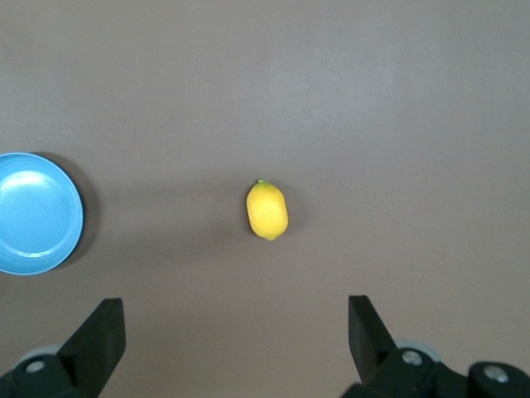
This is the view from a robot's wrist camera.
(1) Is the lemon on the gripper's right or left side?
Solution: Should be right.
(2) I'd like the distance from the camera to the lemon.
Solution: Looks like 55 centimetres.
